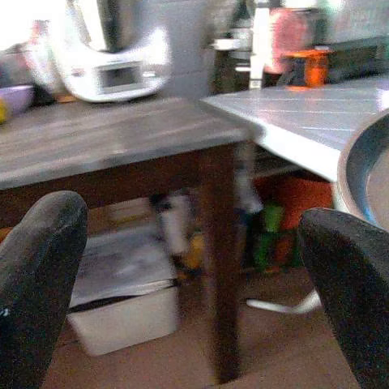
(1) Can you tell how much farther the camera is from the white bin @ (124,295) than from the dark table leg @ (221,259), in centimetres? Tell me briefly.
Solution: 20.6 centimetres, approximately.
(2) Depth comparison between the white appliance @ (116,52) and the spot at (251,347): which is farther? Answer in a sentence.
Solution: That's the spot at (251,347).
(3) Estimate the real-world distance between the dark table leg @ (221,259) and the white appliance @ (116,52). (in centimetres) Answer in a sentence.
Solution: The distance is about 56.9 centimetres.
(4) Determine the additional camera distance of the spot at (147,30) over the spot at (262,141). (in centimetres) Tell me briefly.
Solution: Estimated 25.8 centimetres.
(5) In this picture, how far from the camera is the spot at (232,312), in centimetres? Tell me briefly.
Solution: About 76.5 centimetres from the camera.
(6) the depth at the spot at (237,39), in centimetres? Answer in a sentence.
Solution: It's 89.0 centimetres away.
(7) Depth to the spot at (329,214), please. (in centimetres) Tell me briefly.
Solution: 9.5 centimetres, roughly.
